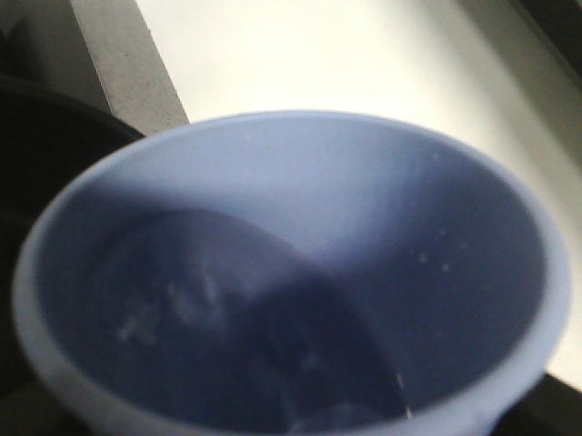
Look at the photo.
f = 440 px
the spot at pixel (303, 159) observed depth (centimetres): 12.3
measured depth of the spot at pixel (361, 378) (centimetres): 12.5
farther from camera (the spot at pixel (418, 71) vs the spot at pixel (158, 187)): spot at pixel (418, 71)
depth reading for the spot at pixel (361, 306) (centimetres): 13.4
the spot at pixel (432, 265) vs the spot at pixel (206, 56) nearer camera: spot at pixel (432, 265)
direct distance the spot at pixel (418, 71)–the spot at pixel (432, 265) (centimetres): 27.7
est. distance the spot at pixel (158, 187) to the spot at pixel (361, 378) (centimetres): 7.6
